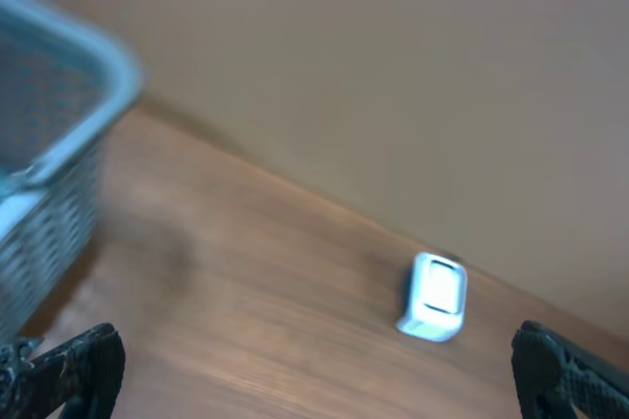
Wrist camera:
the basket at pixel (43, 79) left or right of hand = left
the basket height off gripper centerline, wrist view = up 23 millimeters
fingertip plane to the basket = 338 millimeters
